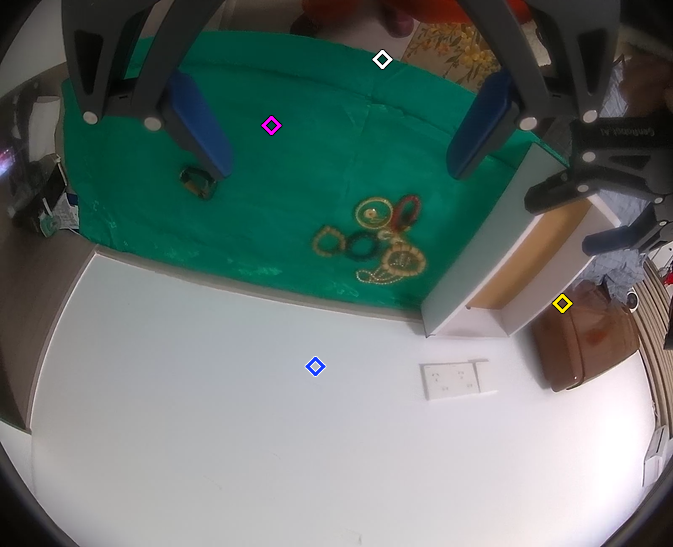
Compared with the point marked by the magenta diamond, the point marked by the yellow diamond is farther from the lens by 330 mm.
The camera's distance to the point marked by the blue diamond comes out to 484 mm.
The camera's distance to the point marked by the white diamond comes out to 261 mm.
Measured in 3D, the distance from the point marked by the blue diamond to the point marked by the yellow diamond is 850 mm.
